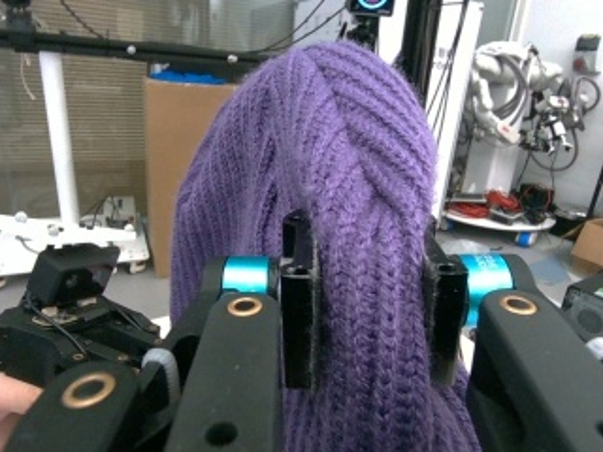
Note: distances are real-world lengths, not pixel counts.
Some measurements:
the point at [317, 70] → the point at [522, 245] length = 3010 mm
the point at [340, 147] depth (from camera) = 87 mm
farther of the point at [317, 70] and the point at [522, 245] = the point at [522, 245]
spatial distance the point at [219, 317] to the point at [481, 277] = 51 mm
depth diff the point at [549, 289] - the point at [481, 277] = 2054 mm
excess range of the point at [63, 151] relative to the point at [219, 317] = 1567 mm
